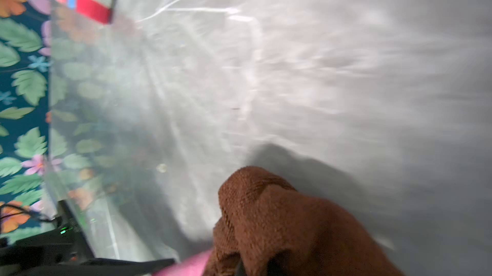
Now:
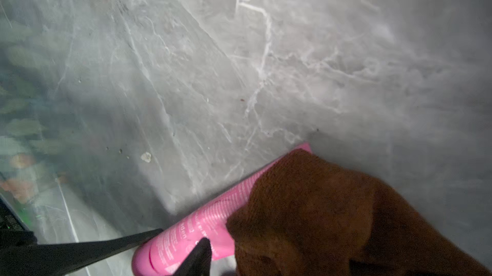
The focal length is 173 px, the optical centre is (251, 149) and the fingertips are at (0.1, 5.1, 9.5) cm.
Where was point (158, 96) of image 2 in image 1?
[169, 112]
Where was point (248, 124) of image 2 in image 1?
[243, 132]
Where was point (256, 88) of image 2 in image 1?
[247, 96]
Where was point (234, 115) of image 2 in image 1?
[230, 124]
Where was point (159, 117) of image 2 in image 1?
[170, 130]
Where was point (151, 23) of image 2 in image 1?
[163, 48]
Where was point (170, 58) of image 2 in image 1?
[177, 77]
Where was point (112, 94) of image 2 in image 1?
[137, 113]
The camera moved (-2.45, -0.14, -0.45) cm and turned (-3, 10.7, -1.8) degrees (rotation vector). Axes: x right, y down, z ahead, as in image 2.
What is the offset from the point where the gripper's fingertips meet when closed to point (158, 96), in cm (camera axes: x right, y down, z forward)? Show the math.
Match in image 1: (169, 112)
Lens distortion: small
Without the rotation = (169, 112) rotated by (3, -10.7, 1.8) degrees = (125, 94)
Disparity in x = 125 - 158 = -33 px
Pixels from centre = 125 - 251 = -126 px
Depth = (focal length × move right - pixels from centre × move ahead) / disparity = (173 × (-2.45) - (-126) × (-0.45)) / (-33) = (-423.85 - 56.7) / (-33) = -480.55 / (-33) = 14.6 cm
Right of the camera ≈ -8.0 cm
Down from the camera ≈ -4.2 cm
Offset = (right, down, depth) - fingertips = (-8.0, -4.2, 14.6) - (0.1, 5.1, 9.5) = (-8.1, -9.3, 5.1) cm
If I closed now, would that point be between the fingertips? no
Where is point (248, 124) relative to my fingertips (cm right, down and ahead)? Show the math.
Match in image 1: (243, 132)
Lens distortion: small
Without the rotation = (243, 132) rotated by (3, -10.7, 1.8) degrees = (210, 121)
Disparity in x = 210 - 248 = -38 px
Pixels from centre = 210 - 251 = -41 px
Depth = (focal length × move right - pixels from centre × move ahead) / disparity = (173 × (-2.45) - (-41) × (-0.45)) / (-38) = (-423.85 - 18.45) / (-38) = -442.3 / (-38) = 11.6 cm
Right of the camera = (x - centre x) × depth / focal length = (248 - 251) × 11.6 / 173 = -0.2 cm
Down from the camera = (y - centre y) × depth / focal length = (124 - 149) × 11.6 / 173 = -1.7 cm
Offset = (right, down, depth) - fingertips = (-0.2, -1.7, 11.6) - (0.1, 5.1, 9.5) = (-0.3, -6.8, 2.1) cm
If I closed now, would that point be between the fingertips? no
